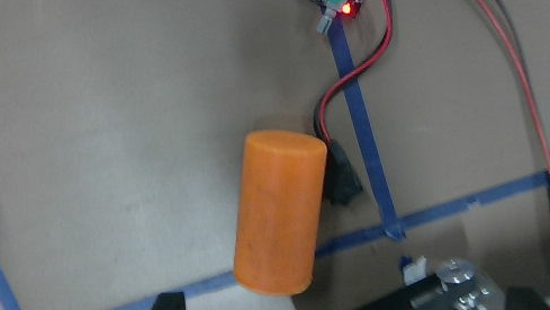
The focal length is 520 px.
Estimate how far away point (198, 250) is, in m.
0.323
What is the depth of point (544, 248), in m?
0.337
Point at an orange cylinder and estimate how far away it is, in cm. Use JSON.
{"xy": [283, 162], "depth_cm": 27.3}
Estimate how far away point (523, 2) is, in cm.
30.7
